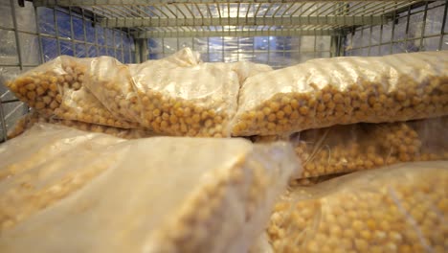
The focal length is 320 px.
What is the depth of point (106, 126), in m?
0.489
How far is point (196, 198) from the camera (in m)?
0.247
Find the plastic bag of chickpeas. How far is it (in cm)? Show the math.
Location: (168, 94)
Opposite edges: (86, 80), (235, 103)
Span in pixels = √((235 − 86)² + (103 − 80)²) = 151 px
Real span ≈ 20.5 cm
Distance from the camera = focal length × real span / span in pixels = 320 × 20.5 / 151 = 43.4 cm
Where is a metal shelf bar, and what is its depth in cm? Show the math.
Location: (238, 21)
Opposite edges: (100, 21), (385, 21)
Span in pixels = 385 − 100 = 285 px
Real span ≈ 59.3 cm
Distance from the camera = focal length × real span / span in pixels = 320 × 59.3 / 285 = 66.6 cm
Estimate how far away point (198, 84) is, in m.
0.440
